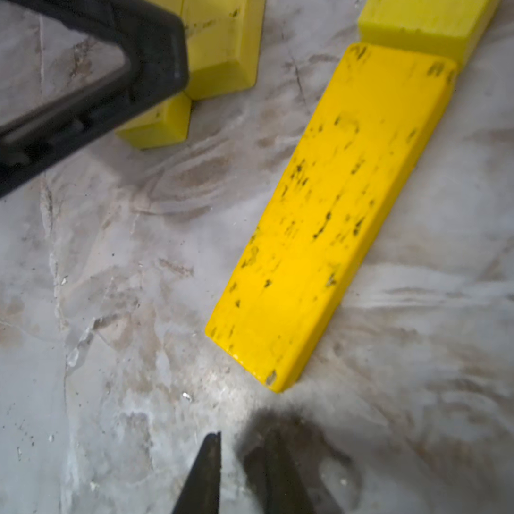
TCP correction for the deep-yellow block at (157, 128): 0.035 metres left / 0.078 metres up
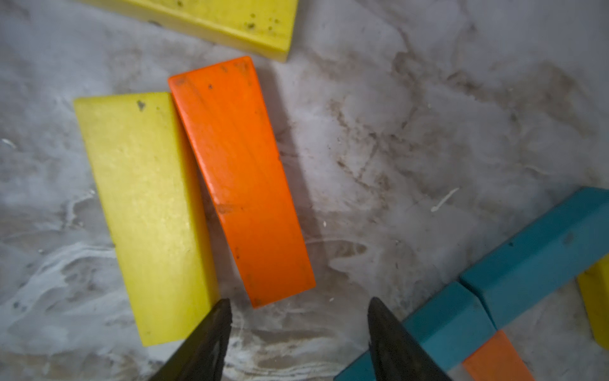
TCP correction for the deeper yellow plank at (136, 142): 0.056 metres left / 0.069 metres up
